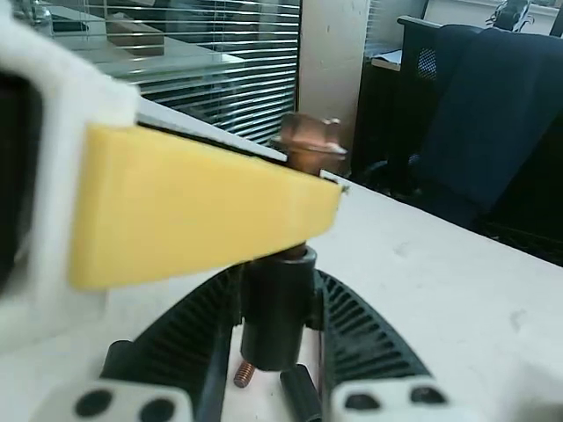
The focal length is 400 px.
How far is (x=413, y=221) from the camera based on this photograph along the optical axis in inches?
18.18

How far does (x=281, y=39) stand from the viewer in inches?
51.85

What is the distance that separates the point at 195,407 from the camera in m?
0.075

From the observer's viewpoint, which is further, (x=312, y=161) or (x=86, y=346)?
(x=86, y=346)

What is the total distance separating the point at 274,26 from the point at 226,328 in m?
1.331

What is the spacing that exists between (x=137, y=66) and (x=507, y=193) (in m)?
0.850

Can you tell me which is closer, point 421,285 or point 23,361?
point 23,361

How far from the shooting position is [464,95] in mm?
466

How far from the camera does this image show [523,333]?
328mm

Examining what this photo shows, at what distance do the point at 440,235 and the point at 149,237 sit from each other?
0.427 meters

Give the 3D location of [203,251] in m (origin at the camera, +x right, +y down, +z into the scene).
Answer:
(-0.016, 0.007, 0.073)

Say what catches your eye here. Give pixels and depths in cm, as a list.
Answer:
- black sleeve (276, 316): 11.9 cm

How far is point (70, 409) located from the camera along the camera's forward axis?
70 mm

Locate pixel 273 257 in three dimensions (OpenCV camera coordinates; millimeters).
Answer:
(-4, 13, 113)

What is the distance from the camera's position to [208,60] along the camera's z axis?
1.118 metres

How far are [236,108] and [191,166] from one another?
124.9cm

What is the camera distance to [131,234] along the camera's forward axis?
2.41 inches

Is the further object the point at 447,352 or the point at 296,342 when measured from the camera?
the point at 447,352
